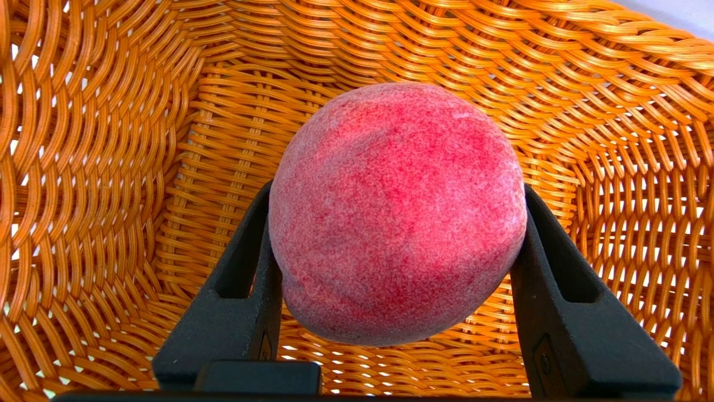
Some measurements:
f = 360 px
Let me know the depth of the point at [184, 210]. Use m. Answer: Roughly 0.181 metres.
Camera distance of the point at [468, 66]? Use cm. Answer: Roughly 16.2 centimetres.
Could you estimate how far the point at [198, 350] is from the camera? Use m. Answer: Roughly 0.069 metres.
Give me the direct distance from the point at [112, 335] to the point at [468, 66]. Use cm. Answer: Roughly 18.9 centimetres.
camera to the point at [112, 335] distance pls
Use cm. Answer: Roughly 14.5 centimetres.
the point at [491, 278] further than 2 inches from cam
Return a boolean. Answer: True
